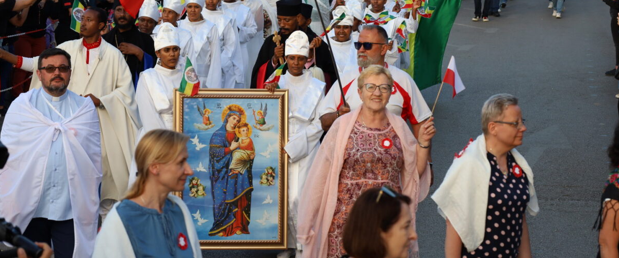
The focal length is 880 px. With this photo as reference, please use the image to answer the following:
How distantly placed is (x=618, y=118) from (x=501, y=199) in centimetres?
808

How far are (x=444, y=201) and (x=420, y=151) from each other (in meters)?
0.91

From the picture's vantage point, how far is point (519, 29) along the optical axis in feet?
65.3

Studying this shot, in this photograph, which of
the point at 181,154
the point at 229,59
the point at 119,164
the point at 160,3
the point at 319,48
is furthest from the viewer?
the point at 160,3

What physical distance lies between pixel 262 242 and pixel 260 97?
48.0 inches

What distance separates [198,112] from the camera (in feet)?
23.9

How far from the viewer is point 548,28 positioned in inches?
787

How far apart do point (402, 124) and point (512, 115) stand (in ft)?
3.59

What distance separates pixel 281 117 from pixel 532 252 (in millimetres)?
2551

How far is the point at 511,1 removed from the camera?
2364 centimetres

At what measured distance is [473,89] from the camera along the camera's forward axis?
47.9ft

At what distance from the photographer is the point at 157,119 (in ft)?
23.9

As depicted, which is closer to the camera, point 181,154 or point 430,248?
point 181,154

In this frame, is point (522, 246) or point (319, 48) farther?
point (319, 48)

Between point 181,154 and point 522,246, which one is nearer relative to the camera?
point 181,154

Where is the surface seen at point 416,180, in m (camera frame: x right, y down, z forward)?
(0.72, 0.35, 5.93)

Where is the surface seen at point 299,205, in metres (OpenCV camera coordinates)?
(-0.07, 0.54, 6.28)

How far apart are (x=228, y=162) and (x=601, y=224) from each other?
334 cm

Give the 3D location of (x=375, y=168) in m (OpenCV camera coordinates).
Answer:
(0.44, 0.26, 5.82)

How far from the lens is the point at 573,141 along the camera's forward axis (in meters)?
11.5

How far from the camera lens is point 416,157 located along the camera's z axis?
5.89m

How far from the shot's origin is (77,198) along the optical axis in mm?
6430

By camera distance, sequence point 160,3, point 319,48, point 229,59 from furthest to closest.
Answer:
1. point 160,3
2. point 229,59
3. point 319,48
